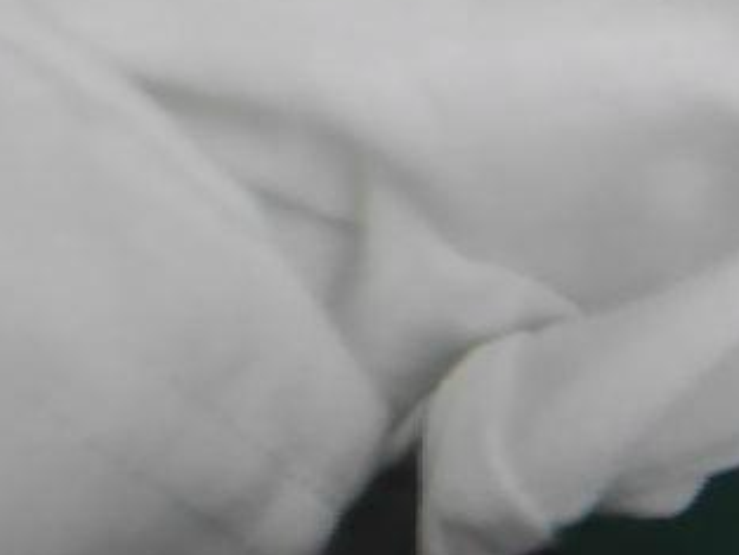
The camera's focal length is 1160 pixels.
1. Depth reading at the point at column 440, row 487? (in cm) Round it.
11
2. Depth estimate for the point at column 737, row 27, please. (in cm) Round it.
11
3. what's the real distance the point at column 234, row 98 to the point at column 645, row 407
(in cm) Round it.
5
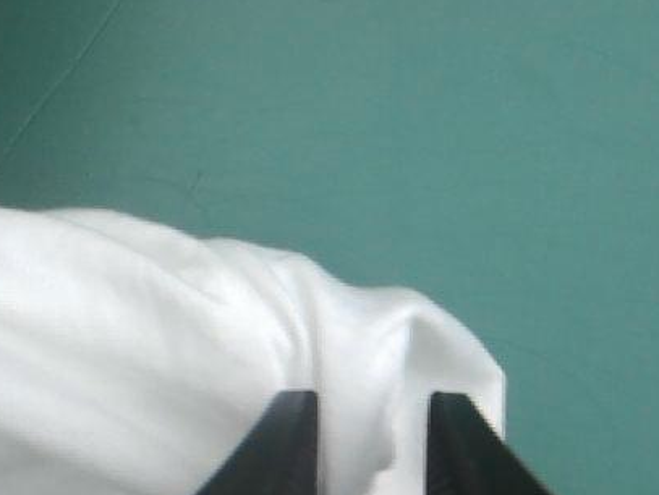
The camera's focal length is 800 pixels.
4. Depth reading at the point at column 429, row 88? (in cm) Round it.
22
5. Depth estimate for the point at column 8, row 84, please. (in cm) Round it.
21
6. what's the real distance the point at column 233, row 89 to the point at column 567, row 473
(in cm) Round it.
14
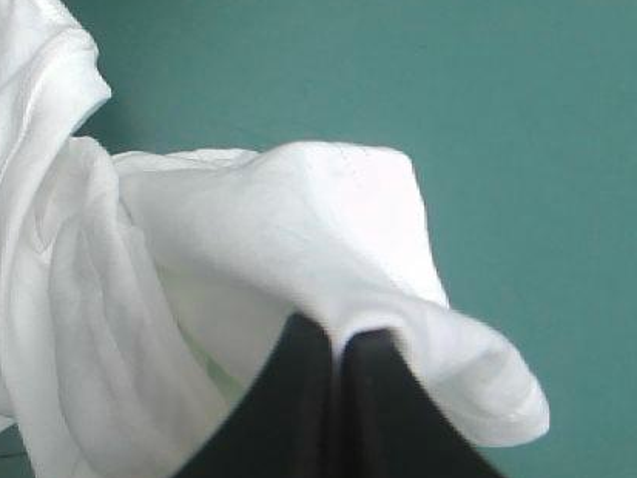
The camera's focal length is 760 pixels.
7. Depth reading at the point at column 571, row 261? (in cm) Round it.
37
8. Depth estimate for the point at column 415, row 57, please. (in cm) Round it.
36
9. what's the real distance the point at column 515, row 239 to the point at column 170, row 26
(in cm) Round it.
19
